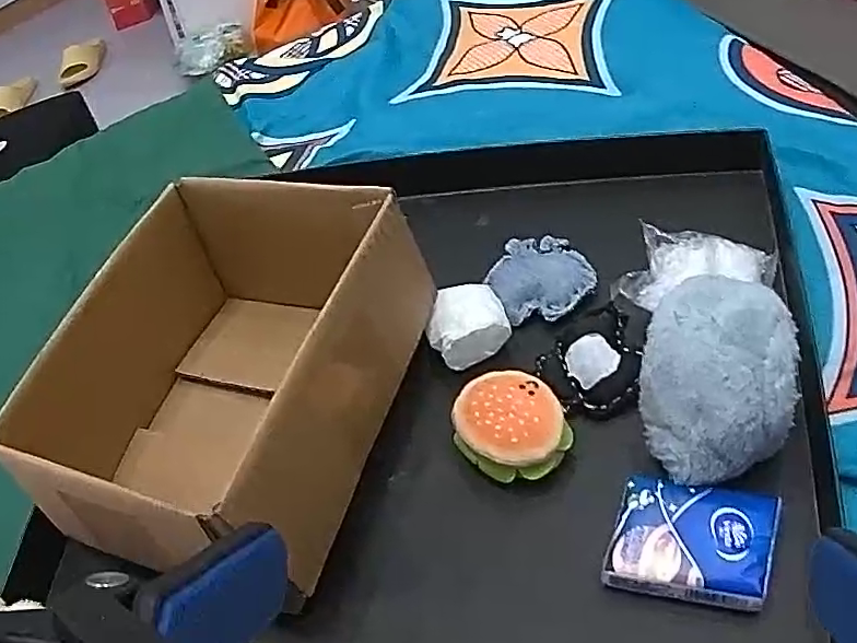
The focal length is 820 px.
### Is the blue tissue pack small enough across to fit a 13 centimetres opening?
yep

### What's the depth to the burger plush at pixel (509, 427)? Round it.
38 centimetres

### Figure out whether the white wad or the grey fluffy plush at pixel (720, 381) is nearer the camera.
the grey fluffy plush

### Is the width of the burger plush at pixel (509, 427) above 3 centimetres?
yep

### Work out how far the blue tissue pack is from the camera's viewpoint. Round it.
34 centimetres

